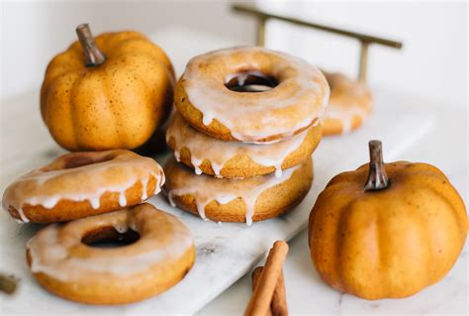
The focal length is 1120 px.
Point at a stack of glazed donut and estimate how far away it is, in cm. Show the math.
Location: (243, 134)
Endpoints: (208, 219), (279, 52)
Apparent size = √((279 - 208)² + (219 - 52)²) = 181 px
Actual size ≈ 10.0 cm
Depth = focal length × actual size / apparent size = 1120 × 10.0 / 181 = 61.9 cm
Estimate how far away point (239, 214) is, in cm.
62.4
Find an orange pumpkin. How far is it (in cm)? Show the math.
Location: (386, 228)
Endpoints: (311, 252), (463, 204)
Apparent size = √((463 - 311)² + (252 - 204)²) = 159 px
Actual size ≈ 8.1 cm
Depth = focal length × actual size / apparent size = 1120 × 8.1 / 159 = 57.1 cm
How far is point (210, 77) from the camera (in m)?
0.62
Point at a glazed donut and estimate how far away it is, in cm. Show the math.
Location: (112, 264)
Endpoints: (29, 264), (193, 247)
Apparent size = √((193 - 29)² + (264 - 247)²) = 165 px
Actual size ≈ 8.2 cm
Depth = focal length × actual size / apparent size = 1120 × 8.2 / 165 = 55.7 cm
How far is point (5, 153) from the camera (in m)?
0.72
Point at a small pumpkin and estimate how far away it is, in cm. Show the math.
Location: (107, 91)
Endpoints: (44, 120), (170, 61)
Apparent size = √((170 - 44)² + (120 - 61)²) = 139 px
Actual size ≈ 8.1 cm
Depth = focal length × actual size / apparent size = 1120 × 8.1 / 139 = 65.3 cm
